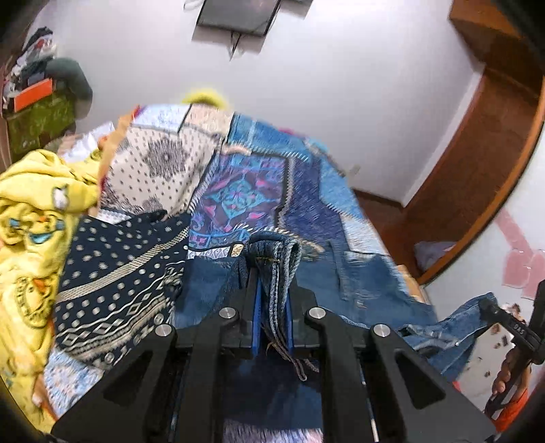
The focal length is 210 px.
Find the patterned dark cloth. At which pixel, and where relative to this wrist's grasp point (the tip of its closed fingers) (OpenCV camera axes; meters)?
(119, 273), offset (-0.220, 0.042, 0.104)

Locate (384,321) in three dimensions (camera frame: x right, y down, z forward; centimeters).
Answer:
(19.8, 18.2, 30.3)

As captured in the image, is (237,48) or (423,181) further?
(423,181)

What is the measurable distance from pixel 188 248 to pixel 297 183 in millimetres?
285

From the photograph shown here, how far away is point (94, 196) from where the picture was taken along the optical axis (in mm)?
302

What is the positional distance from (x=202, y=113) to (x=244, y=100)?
77.1 cm

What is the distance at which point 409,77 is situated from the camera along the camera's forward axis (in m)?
1.049

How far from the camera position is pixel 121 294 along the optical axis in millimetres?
219

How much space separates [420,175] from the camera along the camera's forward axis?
1775 millimetres

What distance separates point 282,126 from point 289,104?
0.552 feet

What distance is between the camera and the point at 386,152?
1558 millimetres

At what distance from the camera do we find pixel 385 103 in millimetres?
1221

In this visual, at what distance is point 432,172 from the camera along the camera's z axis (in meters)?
1.623

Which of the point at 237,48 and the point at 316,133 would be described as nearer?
the point at 237,48

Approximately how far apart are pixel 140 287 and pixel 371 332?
0.286 meters

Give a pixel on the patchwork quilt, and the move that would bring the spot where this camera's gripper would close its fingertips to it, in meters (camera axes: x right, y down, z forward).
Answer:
(238, 198), offset (-0.068, -0.079, 0.290)

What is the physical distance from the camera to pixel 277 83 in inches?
42.79

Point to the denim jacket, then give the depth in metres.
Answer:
(368,290), 0.341 metres

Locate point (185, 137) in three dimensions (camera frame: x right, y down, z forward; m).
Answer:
(-0.202, -0.191, 0.428)

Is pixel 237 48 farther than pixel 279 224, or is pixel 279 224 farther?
pixel 237 48
